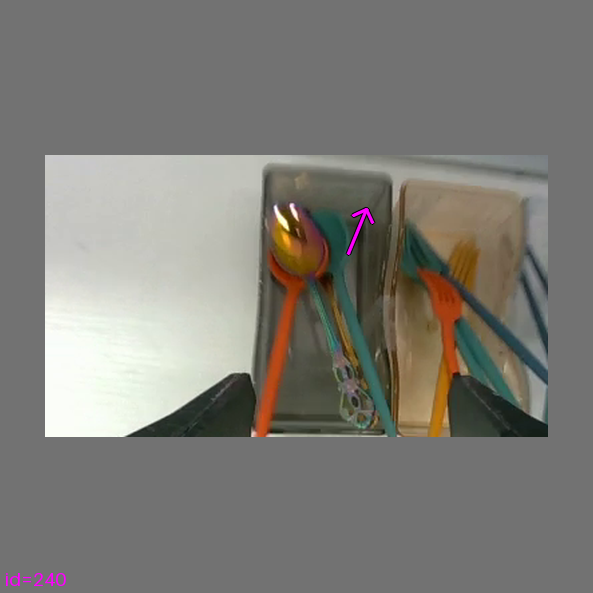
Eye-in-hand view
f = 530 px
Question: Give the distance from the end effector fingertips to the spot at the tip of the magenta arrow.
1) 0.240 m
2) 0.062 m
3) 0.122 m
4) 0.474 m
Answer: 1) 0.240 m

